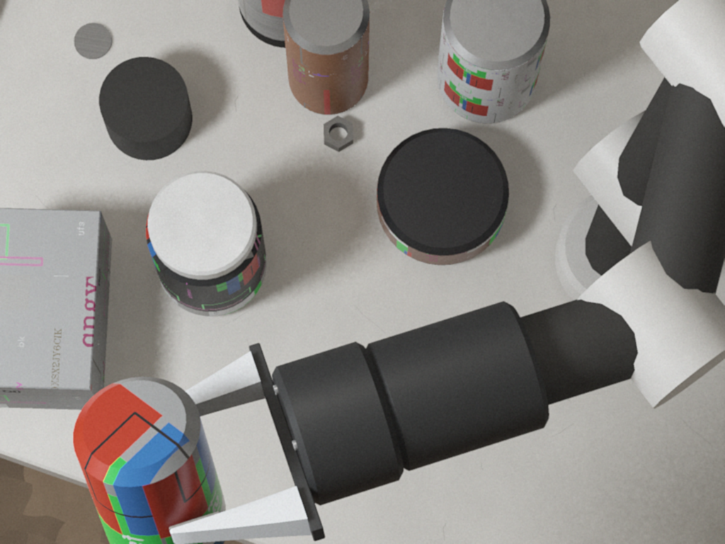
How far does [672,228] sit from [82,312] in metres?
0.444

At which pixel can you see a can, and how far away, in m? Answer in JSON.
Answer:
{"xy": [442, 196], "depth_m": 1.543}

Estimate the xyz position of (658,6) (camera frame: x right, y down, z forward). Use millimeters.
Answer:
(197, -178, 1610)

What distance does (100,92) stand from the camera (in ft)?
5.084

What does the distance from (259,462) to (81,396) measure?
0.125m

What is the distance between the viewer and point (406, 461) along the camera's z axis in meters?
1.176

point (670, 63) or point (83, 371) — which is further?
point (83, 371)

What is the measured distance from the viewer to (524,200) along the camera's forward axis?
62.15 inches

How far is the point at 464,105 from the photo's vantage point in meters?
1.561

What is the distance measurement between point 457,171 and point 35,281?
10.95 inches

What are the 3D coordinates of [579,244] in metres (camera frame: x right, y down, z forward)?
(0.138, -0.018, 1.536)

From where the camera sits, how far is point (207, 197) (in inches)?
57.58

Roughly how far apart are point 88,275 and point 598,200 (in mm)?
325

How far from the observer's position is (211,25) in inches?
63.21

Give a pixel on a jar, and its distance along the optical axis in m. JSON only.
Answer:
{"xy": [146, 460], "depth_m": 1.128}

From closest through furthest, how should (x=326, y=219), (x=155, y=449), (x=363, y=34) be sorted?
1. (x=155, y=449)
2. (x=363, y=34)
3. (x=326, y=219)

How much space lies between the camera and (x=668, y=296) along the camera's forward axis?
46.45 inches

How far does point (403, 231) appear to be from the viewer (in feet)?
5.044

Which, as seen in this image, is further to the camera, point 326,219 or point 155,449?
point 326,219
